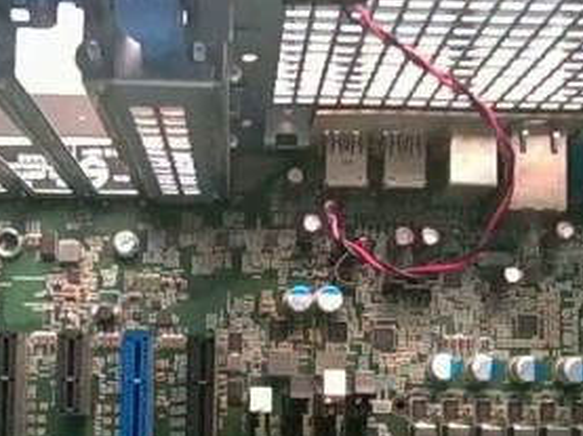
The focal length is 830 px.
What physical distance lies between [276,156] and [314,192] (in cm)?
1.8

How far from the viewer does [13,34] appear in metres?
0.165

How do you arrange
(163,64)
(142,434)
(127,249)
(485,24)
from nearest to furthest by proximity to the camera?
(163,64)
(485,24)
(142,434)
(127,249)

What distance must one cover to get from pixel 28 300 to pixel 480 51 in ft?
0.509

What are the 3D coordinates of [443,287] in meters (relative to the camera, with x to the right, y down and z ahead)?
(0.049, 0.023, 0.272)

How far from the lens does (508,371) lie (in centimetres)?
26.5

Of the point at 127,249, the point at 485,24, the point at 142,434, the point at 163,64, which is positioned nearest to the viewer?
the point at 163,64

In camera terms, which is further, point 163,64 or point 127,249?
point 127,249

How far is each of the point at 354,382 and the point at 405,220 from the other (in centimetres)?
5.8

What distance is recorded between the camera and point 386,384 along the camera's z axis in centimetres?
26.4

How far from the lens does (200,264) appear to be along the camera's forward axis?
268mm

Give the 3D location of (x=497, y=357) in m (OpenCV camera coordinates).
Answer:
(0.066, 0.045, 0.268)

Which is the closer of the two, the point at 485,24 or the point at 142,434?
the point at 485,24

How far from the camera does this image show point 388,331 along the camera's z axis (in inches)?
10.53

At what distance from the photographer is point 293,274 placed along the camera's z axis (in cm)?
27.0

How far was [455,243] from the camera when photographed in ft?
0.903

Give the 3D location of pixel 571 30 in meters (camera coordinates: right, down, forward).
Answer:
(0.061, -0.040, 0.193)

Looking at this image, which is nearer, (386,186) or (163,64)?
(163,64)

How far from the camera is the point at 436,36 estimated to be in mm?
196

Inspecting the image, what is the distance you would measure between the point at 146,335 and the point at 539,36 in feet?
0.453

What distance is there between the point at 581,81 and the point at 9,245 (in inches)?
6.90

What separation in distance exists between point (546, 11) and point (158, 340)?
5.80 inches

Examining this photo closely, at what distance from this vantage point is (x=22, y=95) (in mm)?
175
